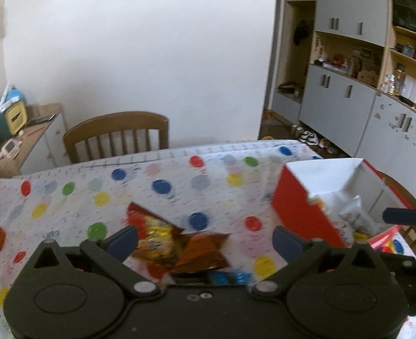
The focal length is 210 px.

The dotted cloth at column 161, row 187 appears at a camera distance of 47 cm.
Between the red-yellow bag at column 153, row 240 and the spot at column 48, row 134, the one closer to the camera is the red-yellow bag at column 153, row 240.
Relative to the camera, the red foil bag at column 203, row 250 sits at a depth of 28 cm.
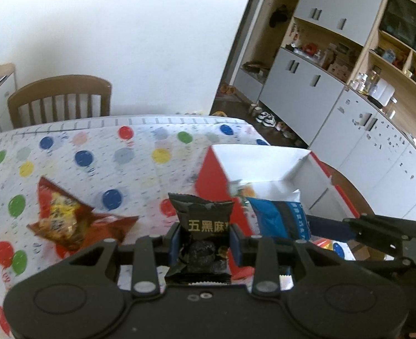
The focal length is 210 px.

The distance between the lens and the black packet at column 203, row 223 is 14 cm.
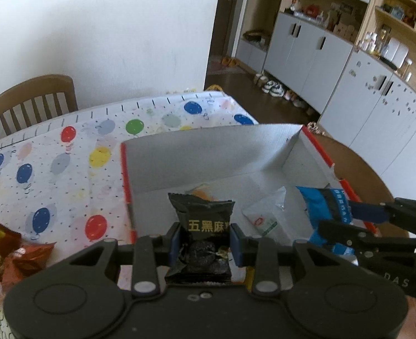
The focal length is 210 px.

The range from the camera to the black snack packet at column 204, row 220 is 14 cm.
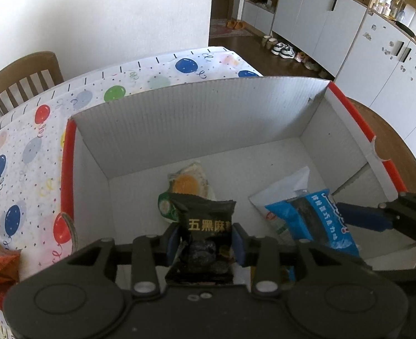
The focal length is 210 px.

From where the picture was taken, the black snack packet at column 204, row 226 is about 14 cm away.
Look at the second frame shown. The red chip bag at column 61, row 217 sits 23 cm from the camera.
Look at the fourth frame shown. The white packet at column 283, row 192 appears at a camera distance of 20 cm.
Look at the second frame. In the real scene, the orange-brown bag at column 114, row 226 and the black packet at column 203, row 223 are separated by 17 cm, point to point.
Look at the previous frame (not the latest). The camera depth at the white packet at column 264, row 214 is 29 cm.
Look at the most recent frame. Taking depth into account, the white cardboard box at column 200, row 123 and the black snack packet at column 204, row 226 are 11 cm apart.
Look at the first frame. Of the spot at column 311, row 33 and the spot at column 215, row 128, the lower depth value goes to the spot at column 215, row 128.
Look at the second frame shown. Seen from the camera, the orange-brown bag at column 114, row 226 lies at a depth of 25 cm.
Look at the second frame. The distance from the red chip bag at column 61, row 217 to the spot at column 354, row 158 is 207 cm.
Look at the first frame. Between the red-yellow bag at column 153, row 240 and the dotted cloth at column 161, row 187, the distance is 20 cm.
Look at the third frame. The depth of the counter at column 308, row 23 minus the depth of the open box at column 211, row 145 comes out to 119 cm.
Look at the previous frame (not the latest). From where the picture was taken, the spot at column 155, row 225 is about 28 cm away.
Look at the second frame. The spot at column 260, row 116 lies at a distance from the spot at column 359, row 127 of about 124 cm.
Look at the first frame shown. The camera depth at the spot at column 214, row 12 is 91 cm.
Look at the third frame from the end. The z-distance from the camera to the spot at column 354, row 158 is 157 cm.
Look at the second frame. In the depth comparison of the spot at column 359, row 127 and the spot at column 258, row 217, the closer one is the spot at column 258, row 217.
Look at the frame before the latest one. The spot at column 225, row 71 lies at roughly 246 cm from the camera.
